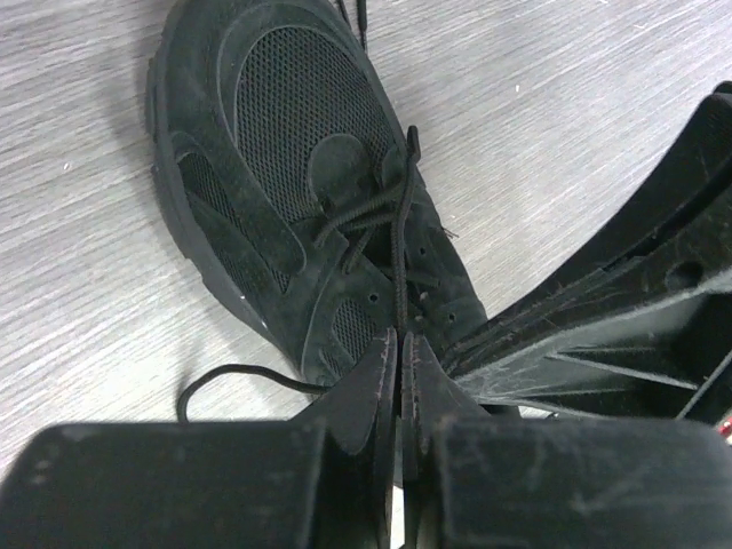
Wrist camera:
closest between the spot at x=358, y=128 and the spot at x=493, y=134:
The spot at x=358, y=128
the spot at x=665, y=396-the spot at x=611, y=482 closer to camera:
The spot at x=611, y=482
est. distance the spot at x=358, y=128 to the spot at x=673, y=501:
17.4 centimeters
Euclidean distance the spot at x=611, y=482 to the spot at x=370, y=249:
17.0 centimeters
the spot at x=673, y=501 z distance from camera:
2.9 centimeters
